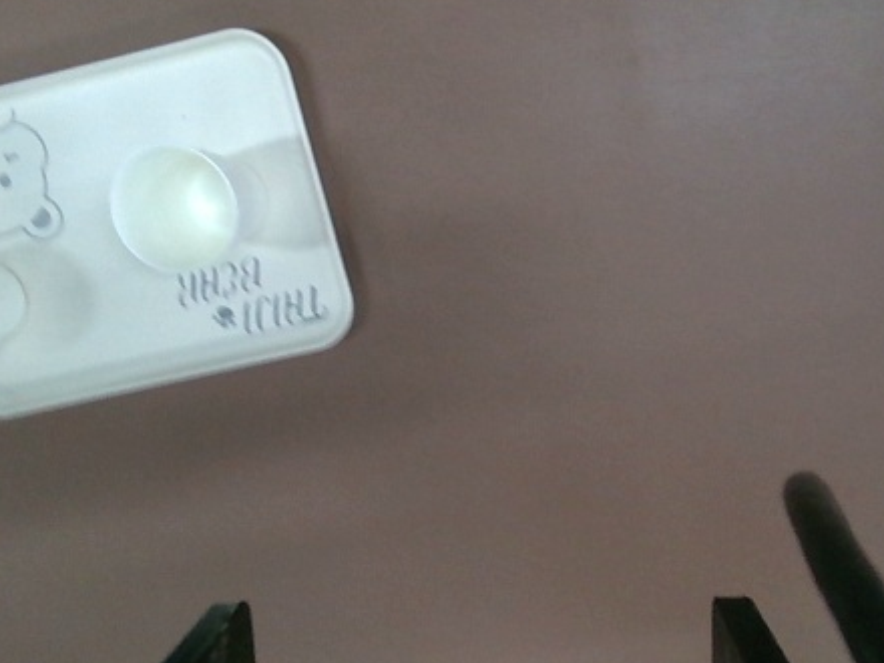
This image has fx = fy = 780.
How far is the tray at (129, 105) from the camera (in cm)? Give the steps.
Actual size ~ 22.7 cm
Edges: (55, 73), (132, 389)
Size in pixels = sqrt((132 - 55)**2 + (389 - 73)**2) = 325 px
Depth = focal length * actual size / size in pixels = 780 * 22.7 / 325 = 54.5 cm
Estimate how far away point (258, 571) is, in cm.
60.6
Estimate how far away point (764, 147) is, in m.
0.524
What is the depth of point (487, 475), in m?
0.582
